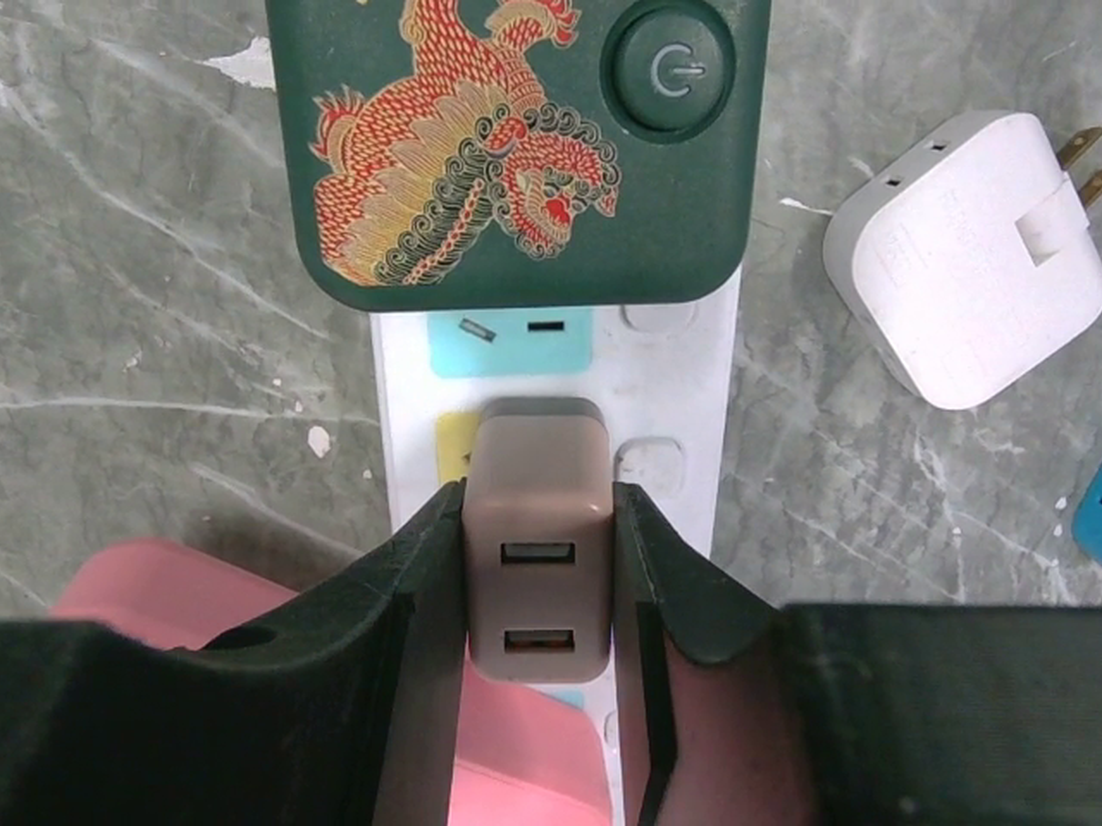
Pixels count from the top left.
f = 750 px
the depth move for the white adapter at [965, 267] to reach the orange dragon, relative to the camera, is closer
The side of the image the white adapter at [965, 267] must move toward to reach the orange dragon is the left.
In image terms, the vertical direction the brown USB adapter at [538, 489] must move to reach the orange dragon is up.
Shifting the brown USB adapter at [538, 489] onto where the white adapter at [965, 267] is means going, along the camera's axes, 101 mm to the right, 48 mm up and 54 mm forward.
